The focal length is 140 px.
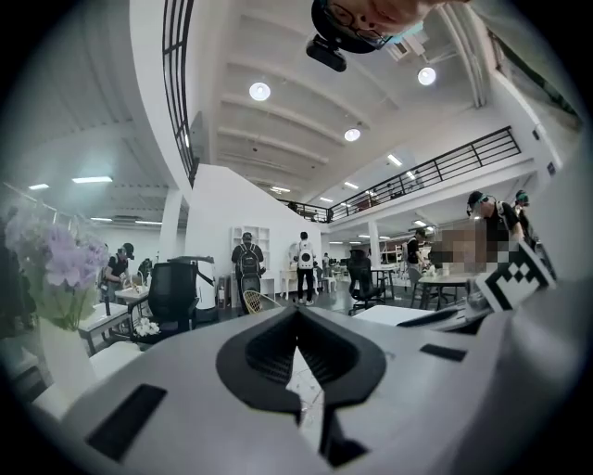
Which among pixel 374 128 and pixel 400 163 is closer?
pixel 374 128

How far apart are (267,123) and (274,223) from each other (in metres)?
4.57

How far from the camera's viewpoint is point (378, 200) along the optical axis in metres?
5.72

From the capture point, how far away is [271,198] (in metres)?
4.35

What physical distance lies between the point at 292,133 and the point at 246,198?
4.25 metres

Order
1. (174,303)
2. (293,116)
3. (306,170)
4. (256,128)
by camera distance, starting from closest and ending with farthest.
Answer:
(174,303)
(293,116)
(256,128)
(306,170)

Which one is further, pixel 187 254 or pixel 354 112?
pixel 354 112

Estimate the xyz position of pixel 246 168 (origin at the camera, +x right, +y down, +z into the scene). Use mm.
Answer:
(-2925, -4114, 7690)

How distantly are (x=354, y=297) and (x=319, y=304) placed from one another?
117.7 centimetres

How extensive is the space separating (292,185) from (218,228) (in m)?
7.58

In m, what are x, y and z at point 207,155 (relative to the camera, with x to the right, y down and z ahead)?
(-3.703, -3.407, 4.805)

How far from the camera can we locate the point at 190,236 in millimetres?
3102

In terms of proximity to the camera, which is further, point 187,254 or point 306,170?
point 306,170

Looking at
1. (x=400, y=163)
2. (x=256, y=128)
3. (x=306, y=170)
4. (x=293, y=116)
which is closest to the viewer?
(x=293, y=116)

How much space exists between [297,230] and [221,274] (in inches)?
104.79

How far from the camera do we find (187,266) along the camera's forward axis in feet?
4.18

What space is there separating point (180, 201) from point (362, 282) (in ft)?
12.57

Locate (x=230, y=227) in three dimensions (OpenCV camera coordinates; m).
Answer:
(-1.750, -0.239, 3.547)

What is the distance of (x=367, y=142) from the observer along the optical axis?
5388 millimetres

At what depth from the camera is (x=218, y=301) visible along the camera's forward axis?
2.65 metres

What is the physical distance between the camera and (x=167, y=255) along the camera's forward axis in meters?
2.06

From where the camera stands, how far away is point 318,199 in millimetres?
10603

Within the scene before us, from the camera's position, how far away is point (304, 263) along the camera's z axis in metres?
3.68
